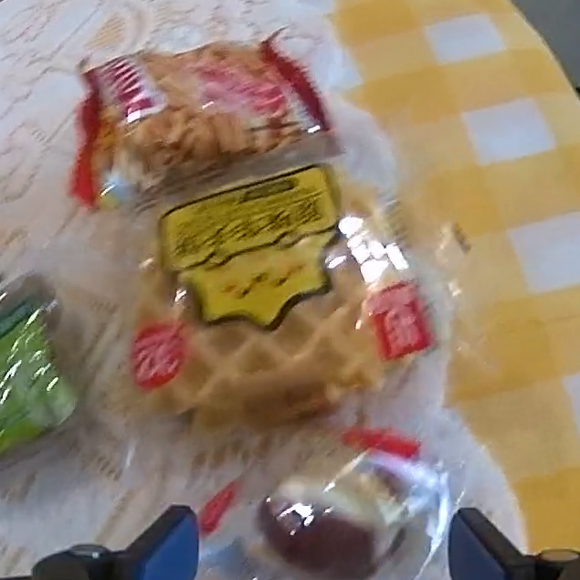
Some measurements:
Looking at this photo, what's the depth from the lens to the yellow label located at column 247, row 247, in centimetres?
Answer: About 20.1 cm
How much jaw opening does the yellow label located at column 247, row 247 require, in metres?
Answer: About 0.049 m
